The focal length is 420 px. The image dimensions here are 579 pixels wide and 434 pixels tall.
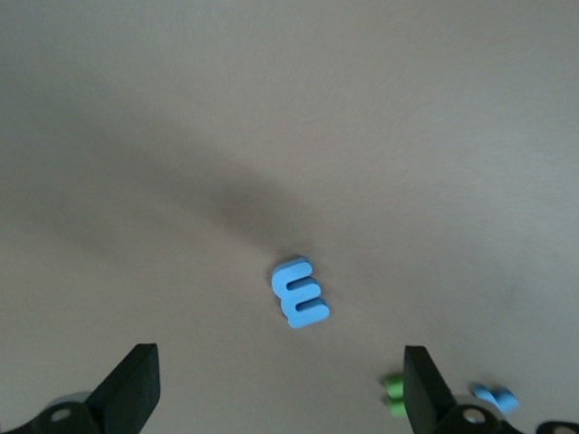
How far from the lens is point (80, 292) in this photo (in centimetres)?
23.9

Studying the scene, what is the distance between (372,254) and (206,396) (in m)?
0.135

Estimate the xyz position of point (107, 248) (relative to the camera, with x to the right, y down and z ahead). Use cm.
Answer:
(-9.8, 1.7, 23.1)

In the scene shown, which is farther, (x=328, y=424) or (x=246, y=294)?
(x=328, y=424)

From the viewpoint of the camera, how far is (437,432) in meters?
0.098

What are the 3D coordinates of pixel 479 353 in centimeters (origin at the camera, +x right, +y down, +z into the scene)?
(11.5, 8.2, 24.8)

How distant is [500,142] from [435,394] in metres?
0.147

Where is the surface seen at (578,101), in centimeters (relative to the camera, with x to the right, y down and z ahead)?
(14.7, -5.9, 20.5)

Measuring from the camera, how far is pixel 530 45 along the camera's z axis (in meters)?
0.198

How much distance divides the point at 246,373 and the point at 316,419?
0.055 m

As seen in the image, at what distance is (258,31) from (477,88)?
0.366 ft

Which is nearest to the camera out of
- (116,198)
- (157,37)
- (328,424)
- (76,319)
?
(157,37)

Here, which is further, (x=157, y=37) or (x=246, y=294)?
(x=246, y=294)

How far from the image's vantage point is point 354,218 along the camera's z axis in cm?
22.5

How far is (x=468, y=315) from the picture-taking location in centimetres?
24.1

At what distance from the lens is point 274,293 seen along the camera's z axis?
0.238m

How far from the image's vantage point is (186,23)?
0.647ft

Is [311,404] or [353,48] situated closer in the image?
[353,48]

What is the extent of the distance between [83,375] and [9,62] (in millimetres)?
176

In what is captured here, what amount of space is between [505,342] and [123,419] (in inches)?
8.50

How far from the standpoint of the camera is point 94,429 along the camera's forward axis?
10.1cm

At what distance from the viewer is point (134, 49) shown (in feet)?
0.659

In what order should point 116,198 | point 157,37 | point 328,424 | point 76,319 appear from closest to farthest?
point 157,37
point 116,198
point 76,319
point 328,424
